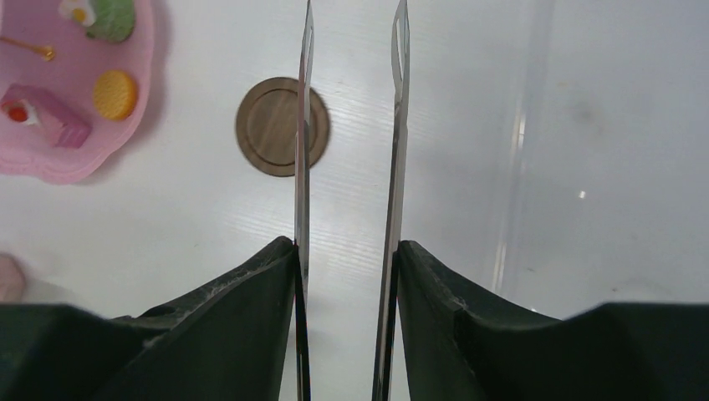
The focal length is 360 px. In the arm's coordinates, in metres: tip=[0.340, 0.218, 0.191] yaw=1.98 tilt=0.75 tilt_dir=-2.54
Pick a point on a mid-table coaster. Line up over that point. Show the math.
Mid-table coaster: at (267, 112)
Spot straight below the gripper: (382, 191)
Offset right in the picture ~ -0.107 m
Offset up in the picture ~ 0.070 m
Picture right, in the arm's axes = (cos(yaw), sin(yaw)) = (cos(1.98), sin(1.98)) = (-0.398, 0.917)
Picture up, in the arm's axes = (-sin(yaw), cos(yaw)) = (-0.917, -0.398)
Move = offset right * picture right + offset up * picture up = -0.107 * (-0.398, 0.917) + 0.070 * (-0.917, -0.398) = (-0.022, -0.126) m
Target = tip + move = (0.340, 0.218) + (-0.022, -0.126) = (0.318, 0.092) m
Distance to move = sqrt((-0.022)**2 + (-0.126)**2) = 0.128 m
Lined up before moving (within 0.02 m)? 0.128 >= 0.02, so no
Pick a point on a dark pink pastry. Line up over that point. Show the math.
Dark pink pastry: at (30, 106)
Spot straight below the gripper: (382, 191)
Offset right in the picture ~ -0.322 m
Offset up in the picture ~ 0.074 m
Picture right, in the arm's axes = (cos(yaw), sin(yaw)) = (cos(1.98), sin(1.98)) = (-0.398, 0.917)
Picture up, in the arm's axes = (-sin(yaw), cos(yaw)) = (-0.917, -0.398)
Move = offset right * picture right + offset up * picture up = -0.322 * (-0.398, 0.917) + 0.074 * (-0.917, -0.398) = (0.060, -0.325) m
Target = tip + move = (0.340, 0.218) + (0.060, -0.325) = (0.400, -0.107) m
Distance to move = sqrt(0.060**2 + (-0.325)**2) = 0.330 m
Lined up before moving (within 0.02 m)? 0.330 >= 0.02, so no
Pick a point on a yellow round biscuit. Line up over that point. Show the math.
Yellow round biscuit: at (116, 87)
Spot straight below the gripper: (382, 191)
Offset right in the picture ~ -0.250 m
Offset up in the picture ~ 0.094 m
Picture right, in the arm's axes = (cos(yaw), sin(yaw)) = (cos(1.98), sin(1.98)) = (-0.398, 0.917)
Picture up, in the arm's axes = (-sin(yaw), cos(yaw)) = (-0.917, -0.398)
Move = offset right * picture right + offset up * picture up = -0.250 * (-0.398, 0.917) + 0.094 * (-0.917, -0.398) = (0.013, -0.267) m
Target = tip + move = (0.340, 0.218) + (0.013, -0.267) = (0.353, -0.049) m
Distance to move = sqrt(0.013**2 + (-0.267)**2) = 0.267 m
Lined up before moving (within 0.02 m)? 0.267 >= 0.02, so no
